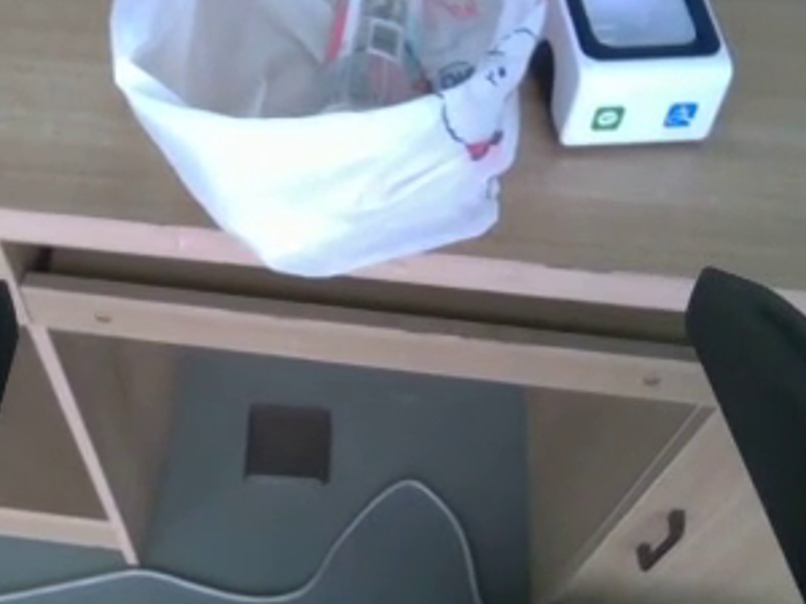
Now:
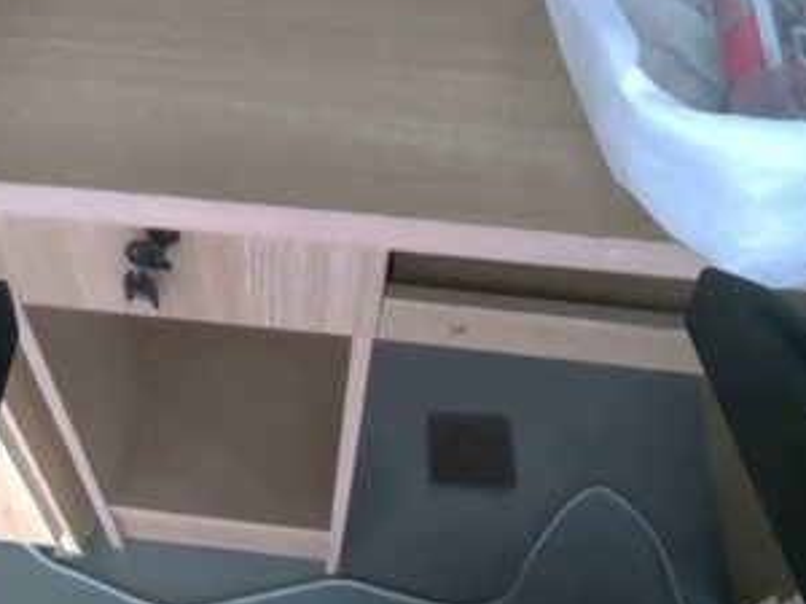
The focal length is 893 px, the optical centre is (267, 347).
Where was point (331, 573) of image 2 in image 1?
[132, 563]
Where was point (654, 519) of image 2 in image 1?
[460, 512]
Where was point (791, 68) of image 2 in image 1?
[357, 58]
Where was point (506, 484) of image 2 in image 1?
[321, 477]
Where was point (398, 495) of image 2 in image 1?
[210, 486]
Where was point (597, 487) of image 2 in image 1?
[409, 480]
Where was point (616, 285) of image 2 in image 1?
[246, 274]
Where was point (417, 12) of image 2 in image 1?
[66, 4]
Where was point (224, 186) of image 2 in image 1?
out of view
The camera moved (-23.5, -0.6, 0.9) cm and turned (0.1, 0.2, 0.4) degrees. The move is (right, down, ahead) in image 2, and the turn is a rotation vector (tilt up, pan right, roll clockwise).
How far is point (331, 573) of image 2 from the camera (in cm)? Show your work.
Match in image 1: (132, 563)
Lens distortion: small
Without the rotation = (132, 563) rotated by (-0.1, -0.2, -0.4) degrees = (130, 566)
Parallax in x = 130 − 331 = -201 px
Pixels from centre = 130 − 267 = -137 px
Depth = (focal length × move right − pixels from centre × move ahead) ÷ parallax = (893 × (-23.5) − (-137) × 0.9) ÷ (-201) = (-20985.5 − (-123.3)) ÷ (-201) = -20862.2 ÷ (-201) = 103.8 cm
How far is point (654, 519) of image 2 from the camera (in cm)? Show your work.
Match in image 1: (460, 512)
Lens distortion: small
Without the rotation = (460, 512) rotated by (-0.1, -0.2, -0.4) degrees = (458, 512)
Parallax in x = 458 − 654 = -196 px
Pixels from centre = 458 − 267 = 191 px
Depth = (focal length × move right − pixels from centre × move ahead) ÷ parallax = (893 × (-23.5) − 191 × 0.9) ÷ (-196) = (-20985.5 − 171.9) ÷ (-196) = -21157.4 ÷ (-196) = 107.9 cm
